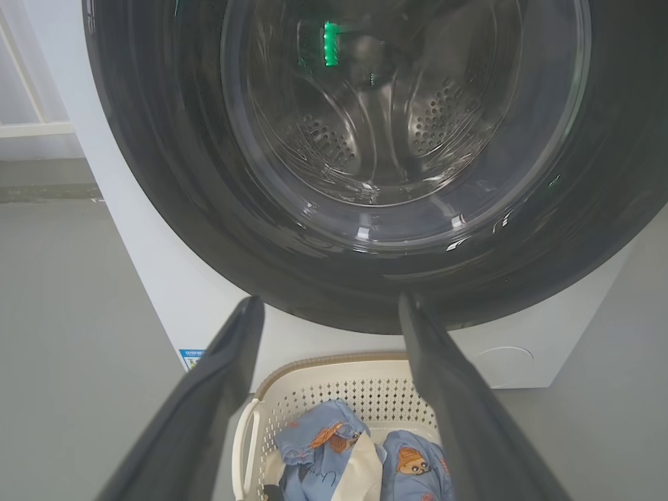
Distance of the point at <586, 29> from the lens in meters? 0.24
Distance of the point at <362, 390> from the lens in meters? 0.51
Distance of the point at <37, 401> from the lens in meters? 0.59
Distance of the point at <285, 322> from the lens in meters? 0.46
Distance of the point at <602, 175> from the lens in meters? 0.29
